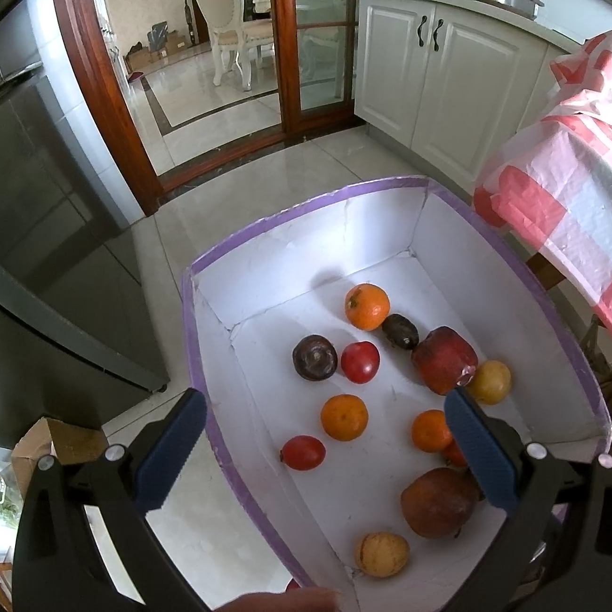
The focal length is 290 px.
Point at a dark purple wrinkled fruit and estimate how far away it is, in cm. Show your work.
Pixel: (315, 357)
Opposite edges: (305, 337), (324, 380)
Span in pixels = √((324 - 305)² + (380 - 337)²) = 47 px
Real span ≈ 4.2 cm
Depth = focal length · real span / span in pixels = 290 · 4.2 / 47 = 25.9 cm
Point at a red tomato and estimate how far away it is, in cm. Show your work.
Pixel: (359, 361)
Opposite edges: (360, 342), (360, 383)
Span in pixels = 383 - 342 = 41 px
Real span ≈ 3.8 cm
Depth = focal length · real span / span in pixels = 290 · 3.8 / 41 = 26.9 cm
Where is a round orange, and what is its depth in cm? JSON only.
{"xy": [366, 306], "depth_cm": 26.7}
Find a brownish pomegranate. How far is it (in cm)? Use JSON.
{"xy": [438, 503], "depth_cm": 17.5}
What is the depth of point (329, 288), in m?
0.317
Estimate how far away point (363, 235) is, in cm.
28.7
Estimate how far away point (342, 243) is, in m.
0.283
